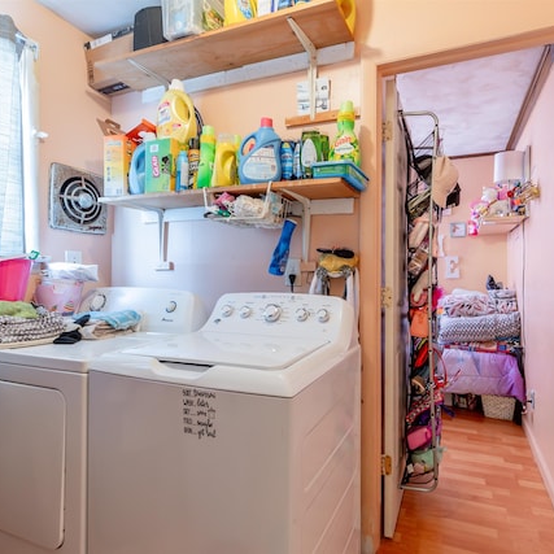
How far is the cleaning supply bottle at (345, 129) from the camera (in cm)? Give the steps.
Endpoints: (350, 101), (345, 161)
True size ≈ 23.3 cm
Size in the image = √((350 - 345)² + (161 - 101)²) = 60 px
Focal length ≈ 370 px
Distance from the camera = focal length × true size / size in the image = 370 × 23.3 / 60 = 143.7 cm
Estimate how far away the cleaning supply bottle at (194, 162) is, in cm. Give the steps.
Endpoints: (193, 137), (193, 188)
True size ≈ 22.5 cm
Size in the image = 188 - 137 = 51 px
Distance from the camera = focal length × true size / size in the image = 370 × 22.5 / 51 = 163.2 cm
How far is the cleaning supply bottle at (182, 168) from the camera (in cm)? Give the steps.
Endpoints: (183, 150), (181, 190)
True size ≈ 17.9 cm
Size in the image = √((183 - 181)² + (190 - 150)²) = 40 px
Distance from the camera = focal length × true size / size in the image = 370 × 17.9 / 40 = 165.6 cm
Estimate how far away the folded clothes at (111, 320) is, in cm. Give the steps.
Endpoints: (73, 321), (141, 318)
True size ≈ 29.0 cm
Size in the image = √((141 - 73)² + (321 - 318)²) = 68 px
Distance from the camera = focal length × true size / size in the image = 370 × 29.0 / 68 = 157.8 cm
